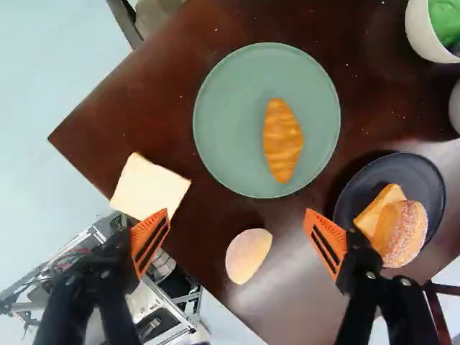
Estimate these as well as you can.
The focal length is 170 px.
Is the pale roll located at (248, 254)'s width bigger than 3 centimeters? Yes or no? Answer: Yes
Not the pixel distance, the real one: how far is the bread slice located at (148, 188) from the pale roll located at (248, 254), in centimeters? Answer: Approx. 21.3 centimeters
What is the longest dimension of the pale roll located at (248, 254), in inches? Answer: Approx. 4.4 inches
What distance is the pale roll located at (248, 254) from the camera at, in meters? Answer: Approx. 0.303 meters
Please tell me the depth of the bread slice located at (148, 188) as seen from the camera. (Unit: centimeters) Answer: Approx. 30.2 centimeters
